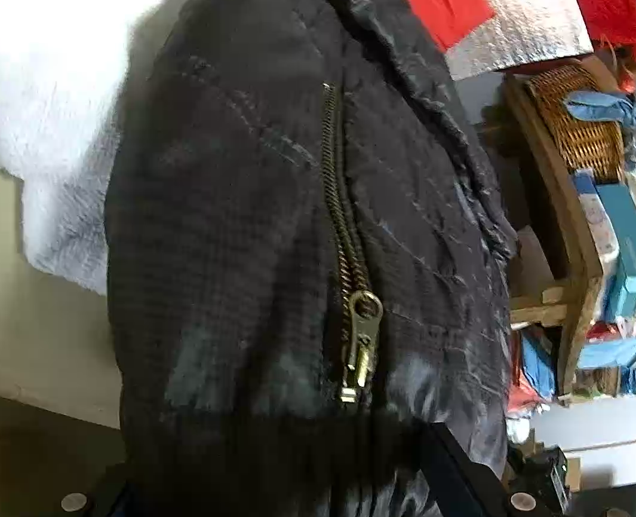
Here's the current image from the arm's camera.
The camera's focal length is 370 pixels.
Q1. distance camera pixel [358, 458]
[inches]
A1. From the viewpoint of this photo, pixel [358, 458] is 3.4 in away.

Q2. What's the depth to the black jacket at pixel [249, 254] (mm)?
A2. From the lens, the black jacket at pixel [249, 254] is about 91 mm away.

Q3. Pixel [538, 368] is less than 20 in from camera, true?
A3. no

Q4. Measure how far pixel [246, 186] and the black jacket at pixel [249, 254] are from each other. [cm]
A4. The black jacket at pixel [249, 254] lies at a distance from pixel [246, 186] of about 2.0 cm.

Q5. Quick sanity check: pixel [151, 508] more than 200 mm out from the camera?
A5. no

